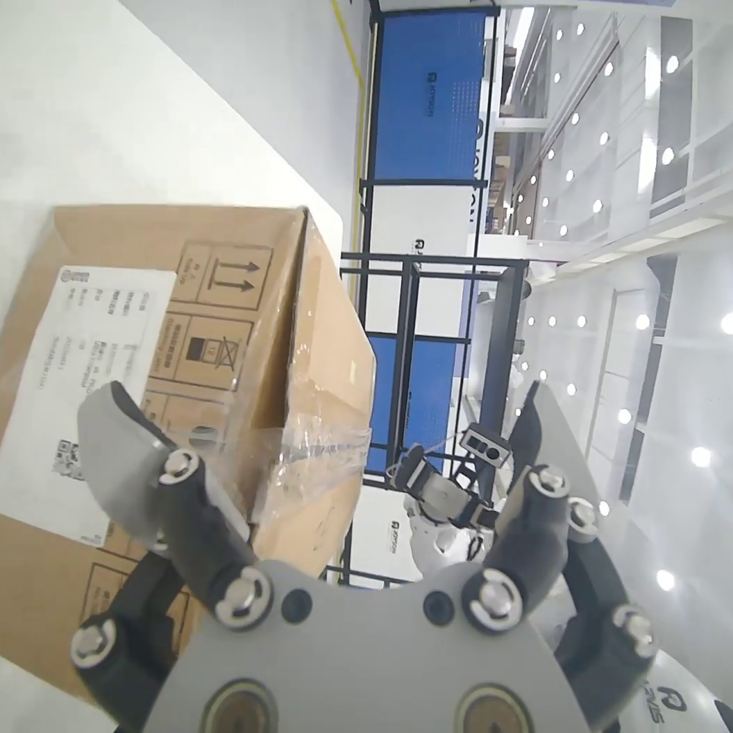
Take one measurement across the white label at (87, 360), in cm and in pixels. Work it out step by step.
Actual size ≈ 13.0 cm
Edge pixels: (42, 529), (113, 268)
Size in the image = sqrt((113 - 42)^2 + (529 - 268)^2) = 270 px
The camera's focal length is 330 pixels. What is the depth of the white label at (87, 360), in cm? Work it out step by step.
Depth = focal length * actual size / size in the image = 330 * 13.0 / 270 = 15.9 cm
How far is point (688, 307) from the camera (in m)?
4.726
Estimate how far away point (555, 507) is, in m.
0.074
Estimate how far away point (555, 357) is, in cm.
562.6
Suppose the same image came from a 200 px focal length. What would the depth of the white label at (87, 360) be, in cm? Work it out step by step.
Depth = focal length * actual size / size in the image = 200 * 13.0 / 270 = 9.6 cm
